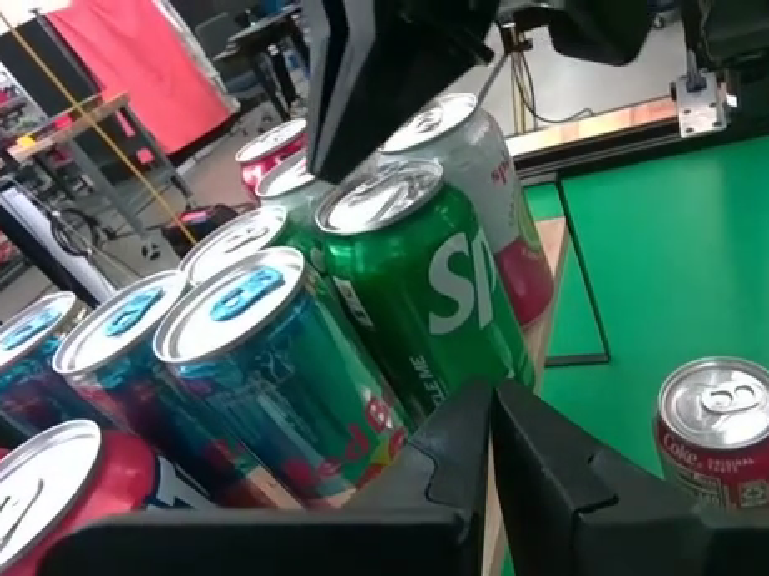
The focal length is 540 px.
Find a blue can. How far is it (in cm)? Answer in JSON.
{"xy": [255, 347], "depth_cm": 14.6}
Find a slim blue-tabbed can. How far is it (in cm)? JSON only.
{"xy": [4, 372], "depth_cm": 19.7}
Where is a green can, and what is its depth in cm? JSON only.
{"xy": [406, 250], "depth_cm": 19.1}
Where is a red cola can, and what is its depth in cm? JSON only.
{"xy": [728, 425], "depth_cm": 24.0}
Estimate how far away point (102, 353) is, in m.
0.17
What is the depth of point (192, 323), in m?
0.16
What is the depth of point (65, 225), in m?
3.02
